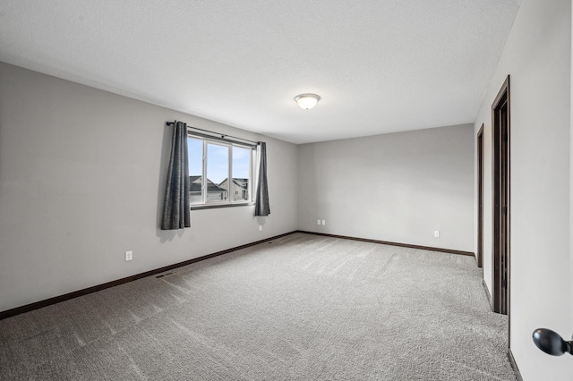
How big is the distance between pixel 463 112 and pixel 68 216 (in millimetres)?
5468

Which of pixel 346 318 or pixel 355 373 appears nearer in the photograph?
pixel 355 373

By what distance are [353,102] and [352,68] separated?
1.05 meters

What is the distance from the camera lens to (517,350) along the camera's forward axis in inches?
69.8

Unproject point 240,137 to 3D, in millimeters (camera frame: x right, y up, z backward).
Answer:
(-909, 1050, -5203)

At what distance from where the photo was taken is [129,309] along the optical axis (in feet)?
8.79

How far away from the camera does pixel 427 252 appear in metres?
4.93

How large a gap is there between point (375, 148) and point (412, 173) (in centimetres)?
92

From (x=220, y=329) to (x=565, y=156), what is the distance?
8.25ft

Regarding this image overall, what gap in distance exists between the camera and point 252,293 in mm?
3098

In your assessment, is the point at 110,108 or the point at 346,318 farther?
the point at 110,108

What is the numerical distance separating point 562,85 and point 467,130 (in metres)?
4.37

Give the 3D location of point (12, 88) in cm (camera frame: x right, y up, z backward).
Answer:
(-264, 99, -255)

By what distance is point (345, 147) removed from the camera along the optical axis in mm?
6188

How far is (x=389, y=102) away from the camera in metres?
3.60

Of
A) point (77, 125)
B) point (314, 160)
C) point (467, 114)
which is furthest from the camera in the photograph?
point (314, 160)

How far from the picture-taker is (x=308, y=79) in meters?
2.83

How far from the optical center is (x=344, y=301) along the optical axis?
2.88 metres

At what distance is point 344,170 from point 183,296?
4.41m

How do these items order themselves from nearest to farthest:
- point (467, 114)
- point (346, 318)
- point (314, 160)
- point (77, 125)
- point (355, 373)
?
point (355, 373), point (346, 318), point (77, 125), point (467, 114), point (314, 160)

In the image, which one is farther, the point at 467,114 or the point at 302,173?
the point at 302,173

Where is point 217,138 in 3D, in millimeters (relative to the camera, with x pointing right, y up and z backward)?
(-1242, 937, -4723)

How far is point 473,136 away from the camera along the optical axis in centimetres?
474
